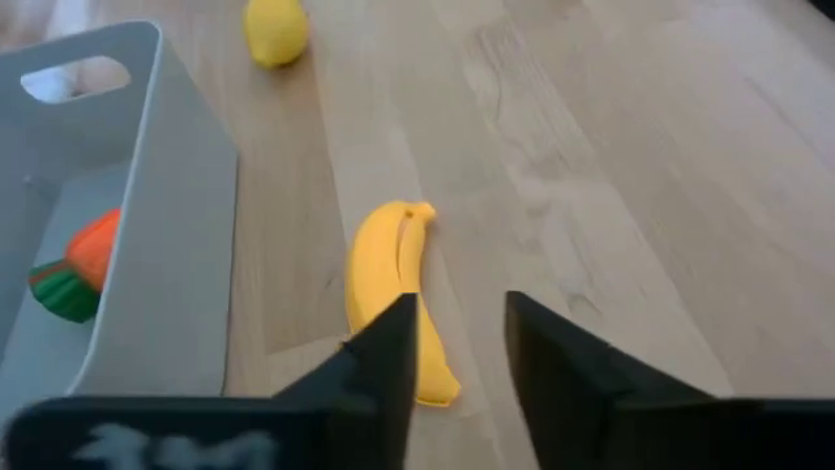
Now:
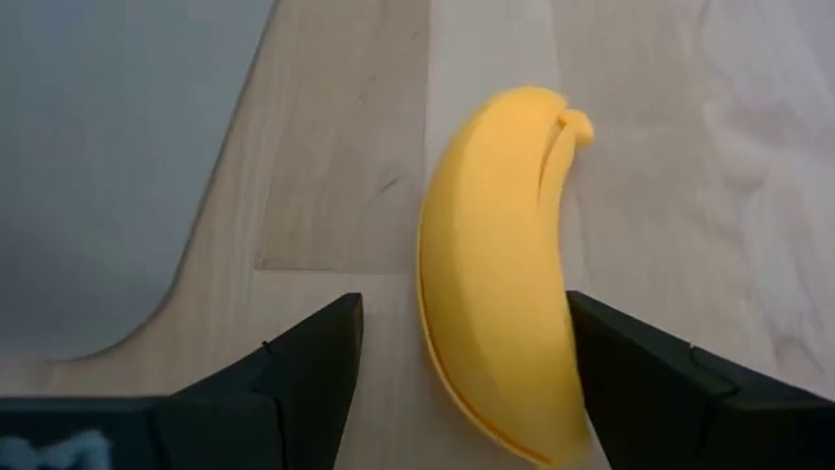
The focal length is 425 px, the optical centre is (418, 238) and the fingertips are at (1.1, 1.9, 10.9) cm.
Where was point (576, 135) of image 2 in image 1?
[422, 217]
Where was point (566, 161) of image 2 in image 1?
[418, 235]
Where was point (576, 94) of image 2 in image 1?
[428, 183]
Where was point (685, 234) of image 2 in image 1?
[507, 253]
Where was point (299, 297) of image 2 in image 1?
[296, 362]
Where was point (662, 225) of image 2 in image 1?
[492, 251]
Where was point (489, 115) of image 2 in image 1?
[363, 229]
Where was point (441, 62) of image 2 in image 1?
[343, 188]
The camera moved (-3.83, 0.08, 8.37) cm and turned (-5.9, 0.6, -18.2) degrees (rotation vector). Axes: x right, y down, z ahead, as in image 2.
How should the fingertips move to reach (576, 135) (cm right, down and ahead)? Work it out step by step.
Same point in image 1: (422, 217)
Lens distortion: small
Without the rotation = (422, 217) rotated by (5.9, -0.6, 18.2) degrees = (431, 175)
Parallax in x = 431 − 576 = -145 px
Pixels from centre = 431 − 418 = 13 px
Depth = (focal length × move right − pixels from centre × move ahead) / parallax = (425 × (-3.83) − 13 × 8.37) / (-145) = (-1627.75 − 108.81) / (-145) = -1736.56 / (-145) = 12.0 cm
Right of the camera = (x − centre x) × depth / focal length = (576 − 418) × 12.0 / 425 = 4.5 cm
Down from the camera = (y − centre y) × depth / focal length = (135 − 238) × 12.0 / 425 = -2.9 cm
From the fingertips = (right, down, depth) − fingertips = (4.5, -2.9, 12.0) − (1.1, 1.9, 10.9) = (3.4, -4.8, 1.1) cm
Between the fingers? no
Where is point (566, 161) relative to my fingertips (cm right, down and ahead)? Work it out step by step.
Same point in image 1: (418, 235)
Lens distortion: small
Without the rotation = (418, 235) rotated by (5.9, -0.6, 18.2) degrees = (421, 191)
Parallax in x = 421 − 566 = -145 px
Pixels from centre = 421 − 418 = 3 px
Depth = (focal length × move right − pixels from centre × move ahead) / parallax = (425 × (-3.83) − 3 × 8.37) / (-145) = (-1627.75 − 25.11) / (-145) = -1652.86 / (-145) = 11.4 cm
Right of the camera = (x − centre x) × depth / focal length = (566 − 418) × 11.4 / 425 = 4.0 cm
Down from the camera = (y − centre y) × depth / focal length = (161 − 238) × 11.4 / 425 = -2.1 cm
From the fingertips = (right, down, depth) − fingertips = (4.0, -2.1, 11.4) − (1.1, 1.9, 10.9) = (2.9, -4.0, 0.5) cm
Between the fingers? no
